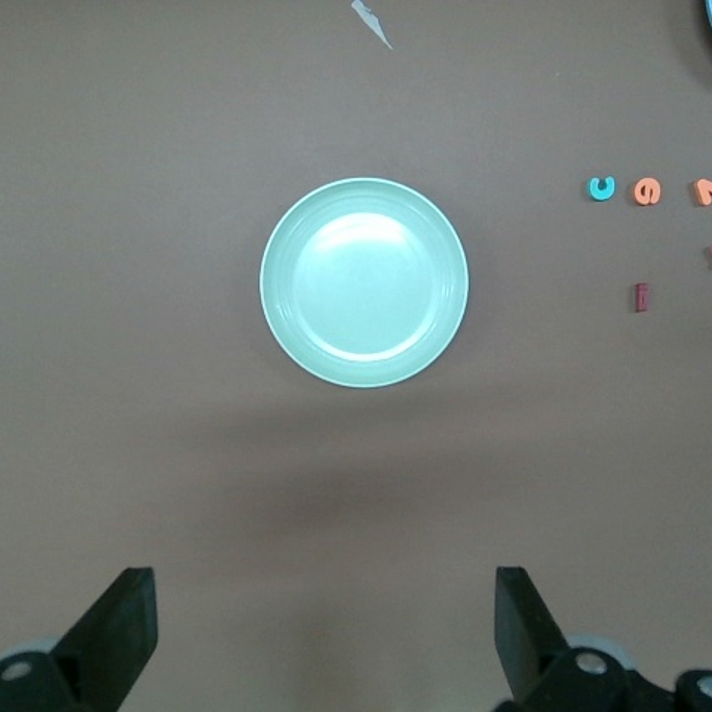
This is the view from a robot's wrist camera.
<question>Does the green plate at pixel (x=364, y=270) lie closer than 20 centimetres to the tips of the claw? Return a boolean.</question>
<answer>false</answer>
